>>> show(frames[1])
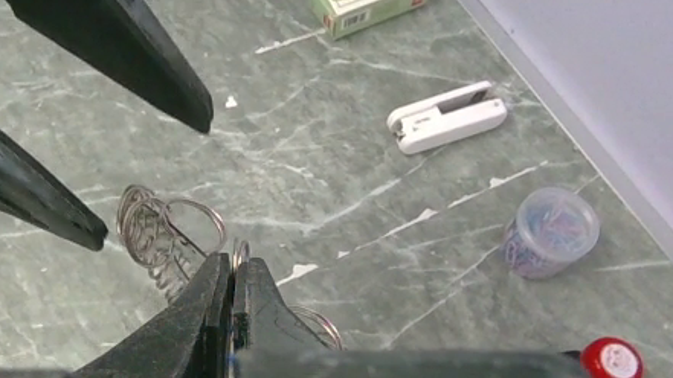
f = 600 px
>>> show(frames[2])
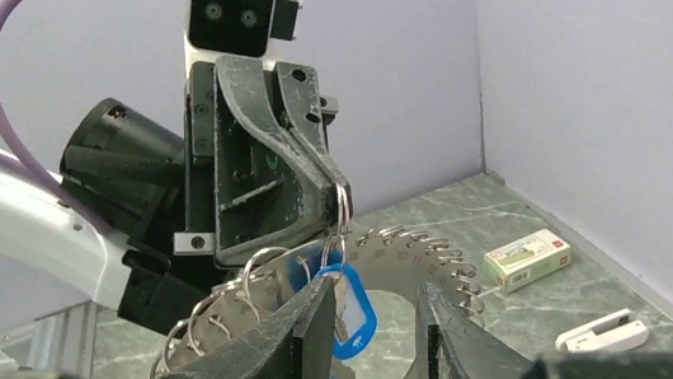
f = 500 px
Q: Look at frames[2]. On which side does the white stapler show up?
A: right
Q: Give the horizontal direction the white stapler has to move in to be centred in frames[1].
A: left
